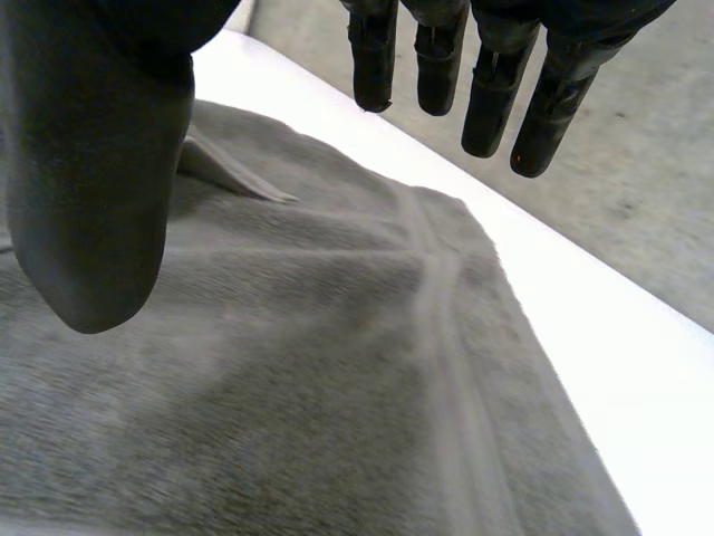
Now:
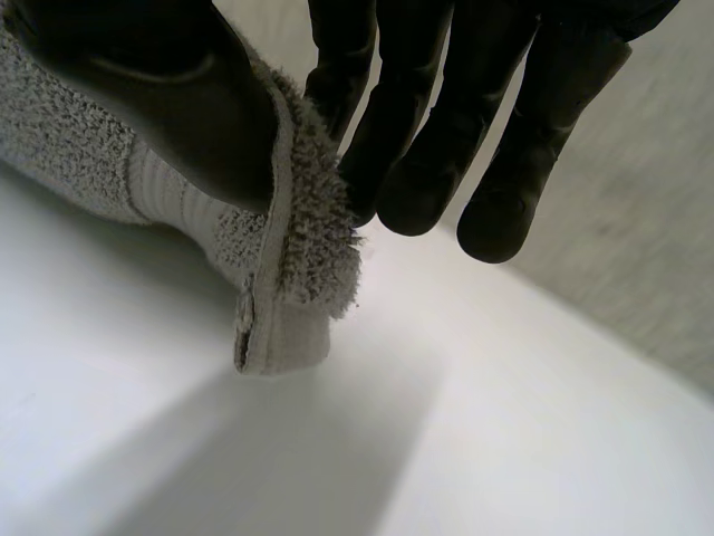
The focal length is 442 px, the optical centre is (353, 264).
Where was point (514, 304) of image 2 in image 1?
[705, 357]
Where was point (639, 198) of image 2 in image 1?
out of view
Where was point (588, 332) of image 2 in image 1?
out of view
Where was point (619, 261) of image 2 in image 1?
out of view
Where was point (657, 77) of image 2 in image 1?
out of view
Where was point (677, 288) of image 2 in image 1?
out of view
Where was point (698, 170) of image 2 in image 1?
out of view
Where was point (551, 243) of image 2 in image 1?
out of view
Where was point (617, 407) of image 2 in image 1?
out of view
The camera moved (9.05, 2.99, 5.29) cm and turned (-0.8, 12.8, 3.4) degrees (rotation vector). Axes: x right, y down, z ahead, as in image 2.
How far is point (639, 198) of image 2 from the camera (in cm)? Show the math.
Same point in image 1: out of view, so can't triangulate
Estimated depth ≈ 50.6 cm
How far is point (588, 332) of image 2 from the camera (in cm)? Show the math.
Same point in image 1: out of view, so can't triangulate
Estimated depth ≈ 51.4 cm
